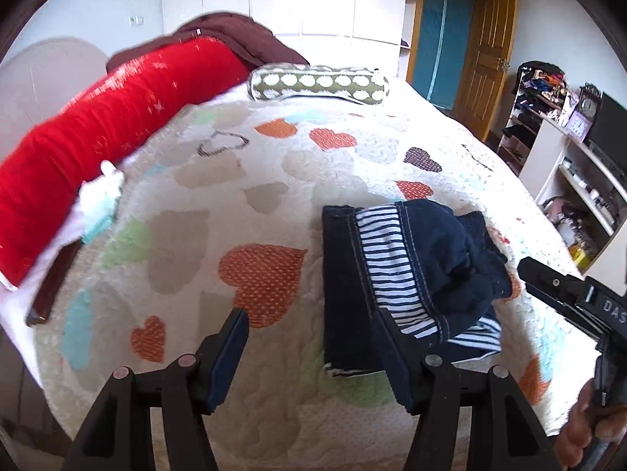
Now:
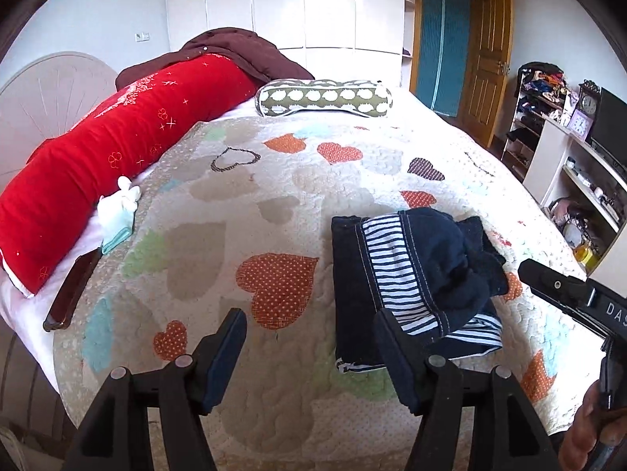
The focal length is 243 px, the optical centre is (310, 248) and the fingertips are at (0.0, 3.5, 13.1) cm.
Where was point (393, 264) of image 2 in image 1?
[389, 260]
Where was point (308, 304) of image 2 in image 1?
[294, 301]
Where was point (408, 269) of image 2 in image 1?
[405, 267]
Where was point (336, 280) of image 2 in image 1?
[326, 274]
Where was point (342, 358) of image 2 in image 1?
[331, 363]
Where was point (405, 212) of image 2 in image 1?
[403, 204]
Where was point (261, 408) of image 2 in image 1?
[244, 412]
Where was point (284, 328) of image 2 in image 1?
[268, 327]
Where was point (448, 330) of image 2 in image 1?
[448, 335]
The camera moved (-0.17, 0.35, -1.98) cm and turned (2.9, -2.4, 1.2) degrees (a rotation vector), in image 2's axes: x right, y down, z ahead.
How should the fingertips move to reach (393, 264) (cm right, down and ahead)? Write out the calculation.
In image 1: (389, 260)
Lens distortion: small
Corrected for the turn = (389, 260) rotated by (-2.9, 2.4, -1.2) degrees = (401, 271)
Shift in x = 401 - 393 = 8 px, too small to triangulate
Depth ≈ 19.4 cm
Right of the camera ≈ 6.9 cm
Down from the camera ≈ 1.3 cm
Offset = (right, down, depth) - fingertips = (6.9, 1.3, 19.4) - (0.0, 3.5, 13.1) = (6.9, -2.2, 6.3) cm
Would closing now pinch that exact spot? no
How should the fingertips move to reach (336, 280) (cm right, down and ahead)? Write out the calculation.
In image 1: (326, 274)
Lens distortion: small
Corrected for the turn = (326, 274) rotated by (-2.9, 2.4, -1.2) degrees = (337, 286)
Shift in y = 286 - 280 = 6 px, too small to triangulate
Depth ≈ 21.7 cm
Right of the camera = (x - centre x) · depth / focal length = (336 - 310) · 21.7 / 243 = 2.3 cm
Down from the camera = (y - centre y) · depth / focal length = (280 - 248) · 21.7 / 243 = 2.9 cm
Offset = (right, down, depth) - fingertips = (2.3, 2.9, 21.7) - (0.0, 3.5, 13.1) = (2.3, -0.6, 8.6) cm
Would closing now pinch that exact spot? no
